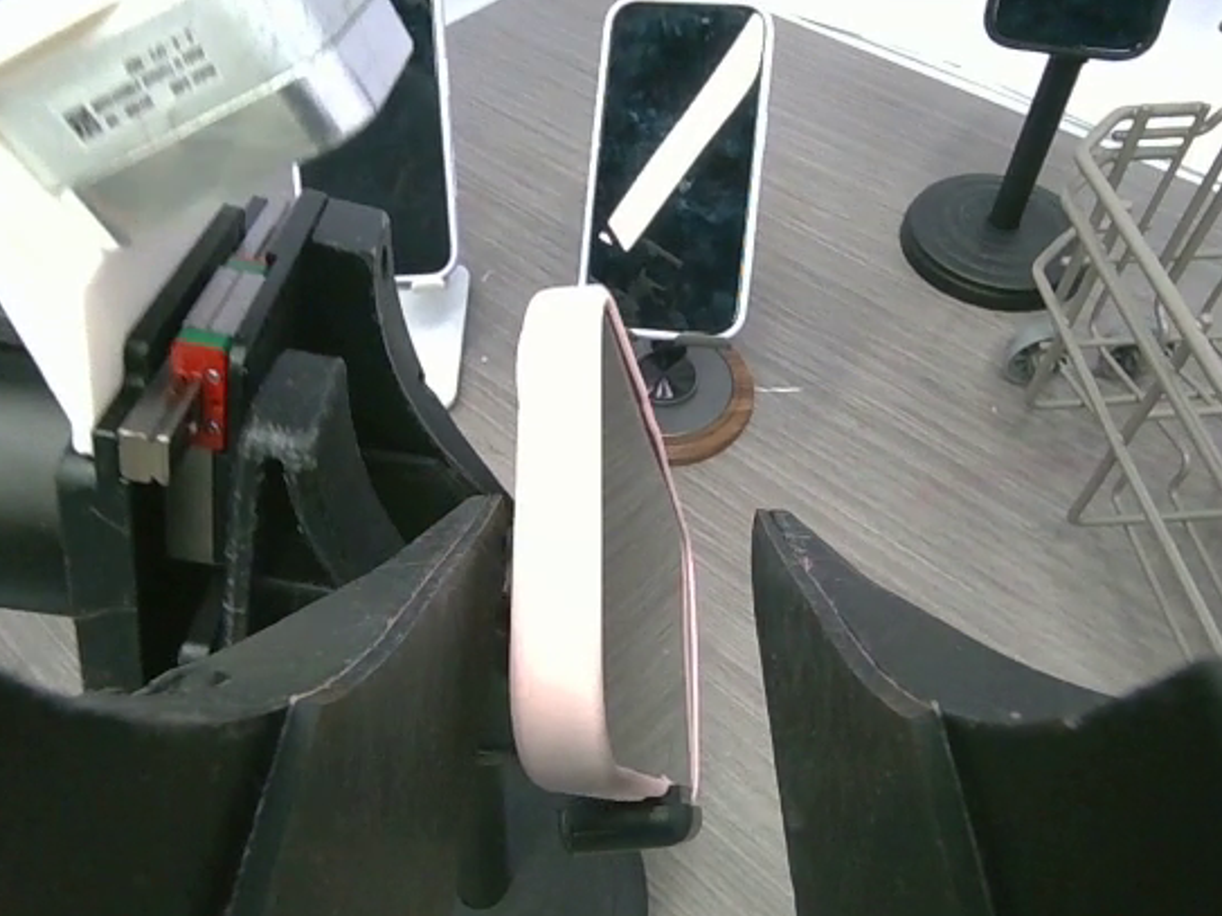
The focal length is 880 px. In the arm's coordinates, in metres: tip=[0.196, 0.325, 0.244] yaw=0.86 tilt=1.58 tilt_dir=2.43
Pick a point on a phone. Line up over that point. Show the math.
Phone: at (678, 133)
Where the gripper would land: (623, 533)
Gap right in the picture ≈ 0.017 m
Gap up in the picture ≈ 0.265 m
Picture right, in the arm's axes = (cos(yaw), sin(yaw)) = (cos(0.86), sin(0.86)) = (0.652, 0.758)
Picture up, in the arm's axes = (-sin(yaw), cos(yaw)) = (-0.758, 0.652)
Move = gap right × picture right + gap up × picture up = 0.017 × (0.652, 0.758) + 0.265 × (-0.758, 0.652) = (-0.190, 0.186) m
Goal = tip + move = (0.196, 0.325) + (-0.190, 0.186) = (0.006, 0.511) m
Length of the move = √((-0.190)² + 0.186²) = 0.266 m
Lined up to begin with (within 0.02 m)? 0.266 ≥ 0.02, so no
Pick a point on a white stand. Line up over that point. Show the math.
White stand: at (444, 313)
Where the gripper would land: (623, 533)
Gap right in the picture ≈ -0.112 m
Gap up in the picture ≈ 0.284 m
Picture right, in the arm's axes = (cos(yaw), sin(yaw)) = (cos(0.86), sin(0.86)) = (0.652, 0.758)
Picture up, in the arm's axes = (-sin(yaw), cos(yaw)) = (-0.758, 0.652)
Move = gap right × picture right + gap up × picture up = -0.112 × (0.652, 0.758) + 0.284 × (-0.758, 0.652) = (-0.288, 0.100) m
Goal = tip + move = (0.196, 0.325) + (-0.288, 0.100) = (-0.092, 0.425) m
Length of the move = √((-0.288)² + 0.100²) = 0.305 m
Lined up to begin with (within 0.02 m)? 0.305 ≥ 0.02, so no
